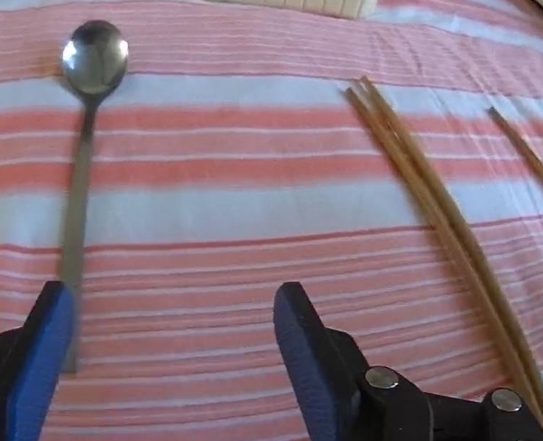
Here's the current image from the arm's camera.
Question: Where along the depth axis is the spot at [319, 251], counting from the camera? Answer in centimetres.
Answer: 18.4 cm

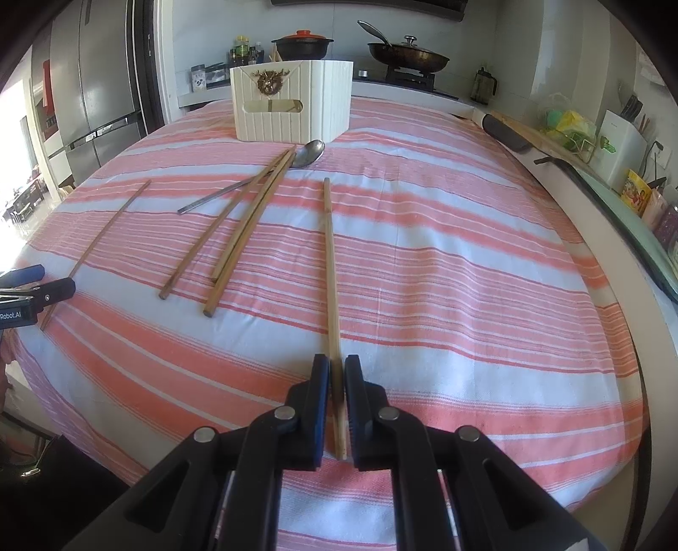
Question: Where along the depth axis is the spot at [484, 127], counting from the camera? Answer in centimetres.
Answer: 49.3 cm

